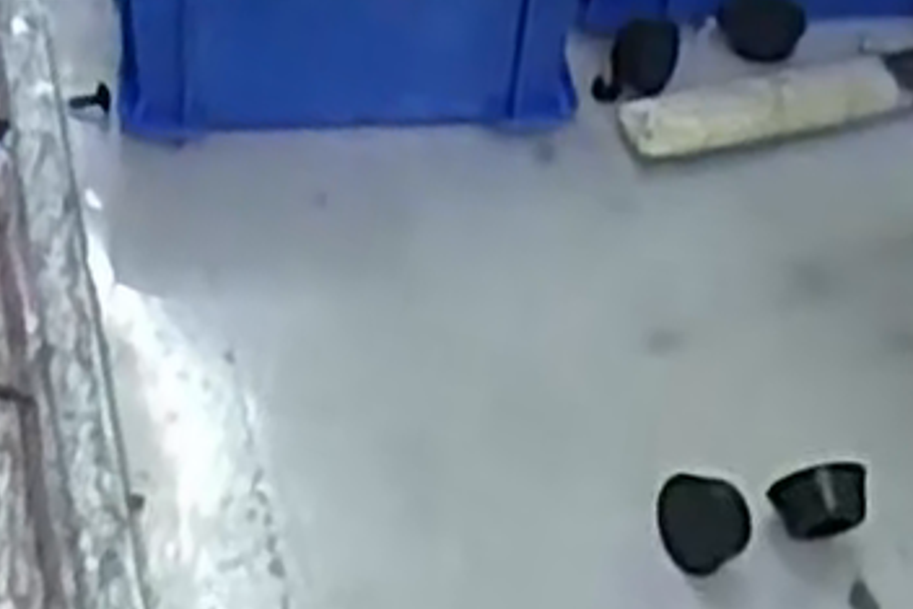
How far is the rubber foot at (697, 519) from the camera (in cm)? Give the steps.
Endpoints: (699, 474), (699, 578)
True size ≈ 2.5 cm
Size in pixels = 578 − 474 = 104 px
Focal length ≈ 1910 px
Distance = focal length × true size ÷ size in pixels = 1910 × 2.5 ÷ 104 = 45.9 cm
